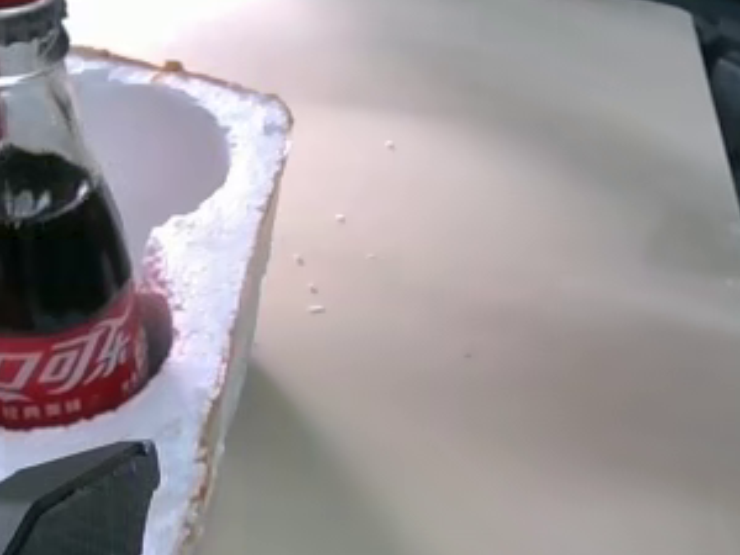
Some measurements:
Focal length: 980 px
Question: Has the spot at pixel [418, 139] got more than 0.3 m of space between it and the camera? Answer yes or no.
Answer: yes

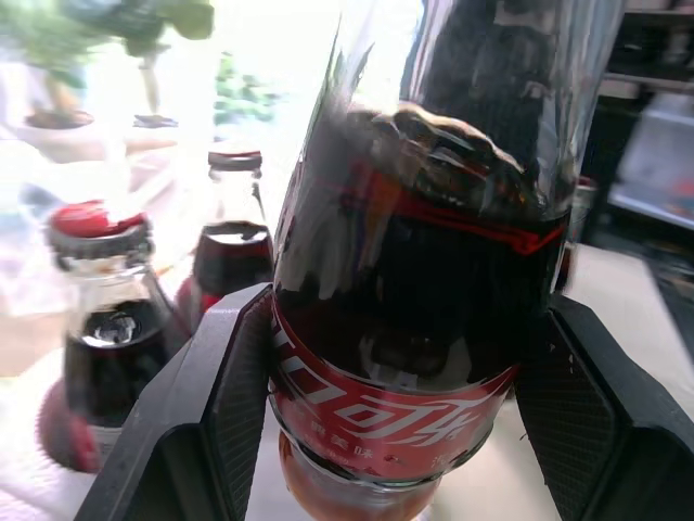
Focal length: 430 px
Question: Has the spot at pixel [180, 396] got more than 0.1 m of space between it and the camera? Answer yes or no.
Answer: no

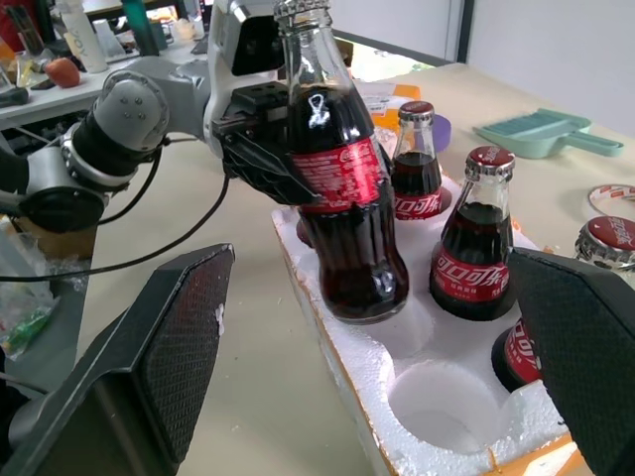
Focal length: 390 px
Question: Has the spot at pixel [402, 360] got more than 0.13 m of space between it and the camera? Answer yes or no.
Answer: yes

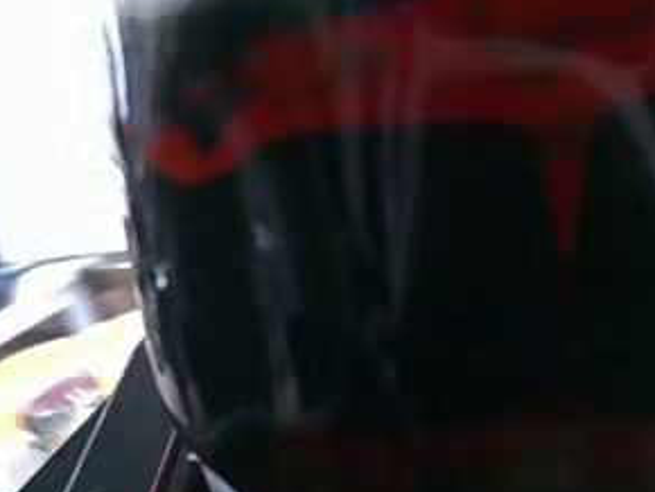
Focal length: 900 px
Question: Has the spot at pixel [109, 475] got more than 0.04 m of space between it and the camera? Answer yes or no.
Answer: yes

